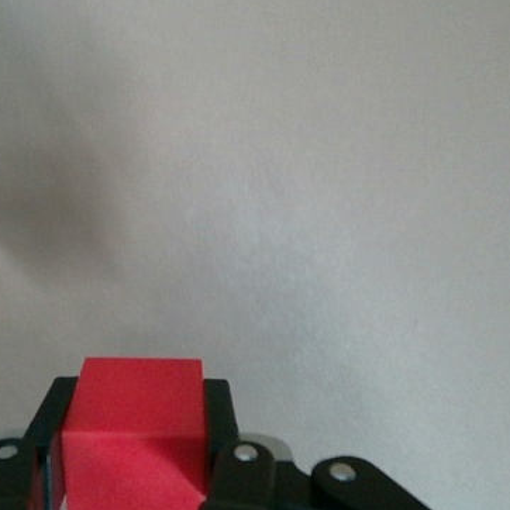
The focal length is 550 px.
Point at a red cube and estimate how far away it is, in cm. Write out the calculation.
Pixel: (134, 443)
Edges: (64, 451), (206, 451)
Apparent size = 206 - 64 = 142 px
Real size: about 3.3 cm
Distance from the camera = focal length * real size / apparent size = 550 * 3.3 / 142 = 12.8 cm
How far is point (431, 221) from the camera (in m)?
0.23
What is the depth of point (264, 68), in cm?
20.5
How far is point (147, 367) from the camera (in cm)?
15.1
